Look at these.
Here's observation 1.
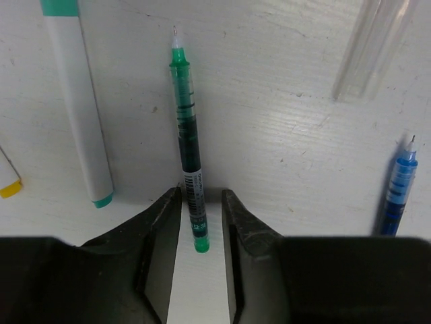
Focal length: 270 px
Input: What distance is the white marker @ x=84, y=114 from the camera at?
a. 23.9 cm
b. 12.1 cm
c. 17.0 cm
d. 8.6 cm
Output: b.
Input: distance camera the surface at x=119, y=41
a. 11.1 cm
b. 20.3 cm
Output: a.
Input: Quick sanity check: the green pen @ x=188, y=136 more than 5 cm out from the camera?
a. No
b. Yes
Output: b.
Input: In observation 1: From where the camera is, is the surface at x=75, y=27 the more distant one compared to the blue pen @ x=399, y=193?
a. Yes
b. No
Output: b.
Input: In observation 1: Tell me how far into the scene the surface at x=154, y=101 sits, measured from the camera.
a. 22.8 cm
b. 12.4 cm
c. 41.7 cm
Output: b.
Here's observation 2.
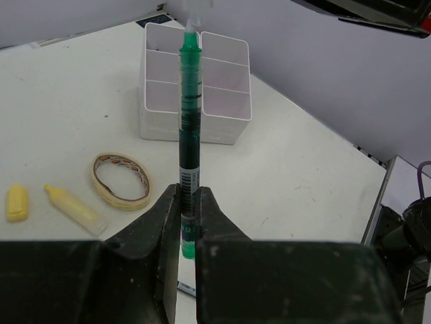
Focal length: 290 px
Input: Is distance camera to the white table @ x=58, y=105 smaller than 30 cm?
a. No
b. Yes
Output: a.
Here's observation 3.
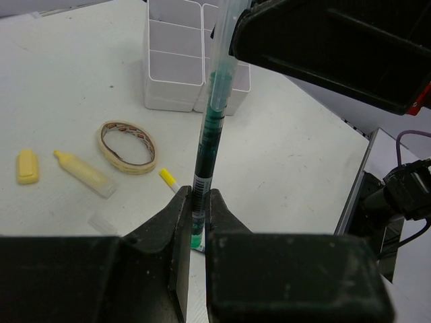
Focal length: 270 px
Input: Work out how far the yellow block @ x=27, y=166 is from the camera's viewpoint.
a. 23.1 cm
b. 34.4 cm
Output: b.
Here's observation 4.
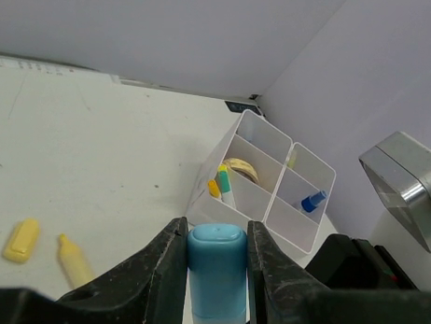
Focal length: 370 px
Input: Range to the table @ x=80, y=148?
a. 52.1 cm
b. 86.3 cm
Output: a.
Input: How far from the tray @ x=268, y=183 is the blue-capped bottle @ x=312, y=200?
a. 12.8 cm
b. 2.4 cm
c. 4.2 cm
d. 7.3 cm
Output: d.
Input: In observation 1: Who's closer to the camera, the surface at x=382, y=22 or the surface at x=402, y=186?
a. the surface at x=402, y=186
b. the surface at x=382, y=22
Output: b.
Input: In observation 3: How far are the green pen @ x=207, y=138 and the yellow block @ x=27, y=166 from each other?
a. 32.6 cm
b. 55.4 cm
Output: a.
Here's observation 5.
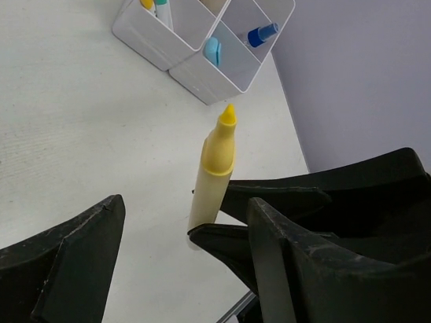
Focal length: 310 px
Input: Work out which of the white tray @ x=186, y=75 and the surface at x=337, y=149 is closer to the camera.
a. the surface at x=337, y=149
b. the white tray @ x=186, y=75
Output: b.
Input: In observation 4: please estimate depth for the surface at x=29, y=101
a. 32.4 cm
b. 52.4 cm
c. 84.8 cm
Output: b.
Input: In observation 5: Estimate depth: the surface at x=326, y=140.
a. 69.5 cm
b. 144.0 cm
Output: a.
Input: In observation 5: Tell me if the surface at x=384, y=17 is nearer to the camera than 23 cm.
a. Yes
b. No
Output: b.
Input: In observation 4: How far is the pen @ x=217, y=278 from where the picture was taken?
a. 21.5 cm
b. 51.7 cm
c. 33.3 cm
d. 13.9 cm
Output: d.
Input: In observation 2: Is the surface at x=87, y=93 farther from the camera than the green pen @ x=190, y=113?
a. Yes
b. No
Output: a.
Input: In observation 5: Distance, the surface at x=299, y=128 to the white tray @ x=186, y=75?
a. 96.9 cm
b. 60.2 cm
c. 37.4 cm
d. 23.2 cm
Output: c.
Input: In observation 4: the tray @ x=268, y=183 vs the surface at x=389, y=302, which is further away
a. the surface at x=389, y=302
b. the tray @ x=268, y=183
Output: b.
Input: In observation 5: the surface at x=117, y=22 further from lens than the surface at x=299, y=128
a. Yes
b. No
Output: b.
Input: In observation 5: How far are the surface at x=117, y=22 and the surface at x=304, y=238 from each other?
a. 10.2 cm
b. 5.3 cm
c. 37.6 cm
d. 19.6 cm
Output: c.
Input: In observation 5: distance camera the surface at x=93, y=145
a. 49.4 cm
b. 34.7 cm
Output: b.
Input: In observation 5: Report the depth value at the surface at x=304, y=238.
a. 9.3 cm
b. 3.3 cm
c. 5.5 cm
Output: a.
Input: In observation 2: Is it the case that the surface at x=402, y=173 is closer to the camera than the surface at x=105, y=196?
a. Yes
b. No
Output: b.
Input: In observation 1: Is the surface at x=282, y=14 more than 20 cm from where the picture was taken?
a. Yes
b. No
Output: b.
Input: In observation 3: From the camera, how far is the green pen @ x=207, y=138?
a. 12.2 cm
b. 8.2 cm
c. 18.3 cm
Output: a.
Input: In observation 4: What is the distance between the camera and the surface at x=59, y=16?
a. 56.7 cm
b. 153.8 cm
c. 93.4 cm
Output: a.
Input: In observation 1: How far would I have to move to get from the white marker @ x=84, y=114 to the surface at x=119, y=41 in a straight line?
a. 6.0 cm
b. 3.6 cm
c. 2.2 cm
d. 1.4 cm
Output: b.
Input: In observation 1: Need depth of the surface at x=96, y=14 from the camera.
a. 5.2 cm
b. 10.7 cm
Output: b.
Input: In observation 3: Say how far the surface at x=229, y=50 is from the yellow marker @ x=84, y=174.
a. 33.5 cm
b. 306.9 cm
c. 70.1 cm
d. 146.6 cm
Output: a.
